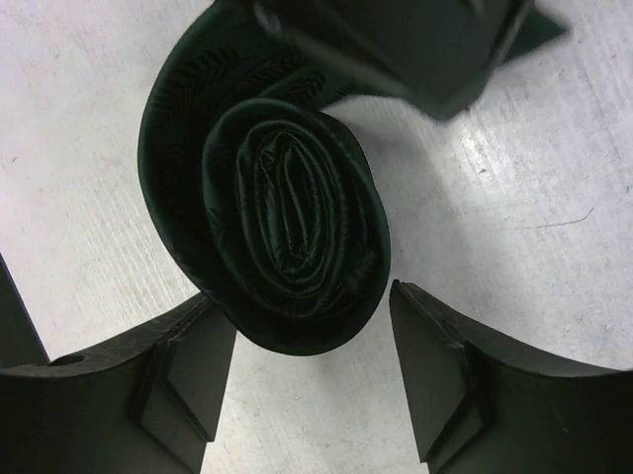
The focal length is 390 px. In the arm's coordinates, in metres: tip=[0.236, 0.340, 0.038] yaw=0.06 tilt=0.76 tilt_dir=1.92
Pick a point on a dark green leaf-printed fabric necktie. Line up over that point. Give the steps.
Dark green leaf-printed fabric necktie: at (262, 199)
Where the gripper would land: (306, 284)
Offset right in the picture ≈ -0.013 m
Offset up in the picture ≈ 0.032 m
Picture right, in the arm's axes = (cos(yaw), sin(yaw)) = (cos(0.06), sin(0.06)) = (0.998, 0.060)
Picture up, in the arm's axes = (-sin(yaw), cos(yaw)) = (-0.060, 0.998)
Move = offset right × picture right + offset up × picture up = -0.013 × (0.998, 0.060) + 0.032 × (-0.060, 0.998) = (-0.015, 0.031) m
Target = tip + move = (0.236, 0.340) + (-0.015, 0.031) = (0.221, 0.371) m
Length of the move = √((-0.015)² + 0.031²) = 0.034 m
Lined up before moving (within 0.02 m)? 0.034 ≥ 0.02, so no
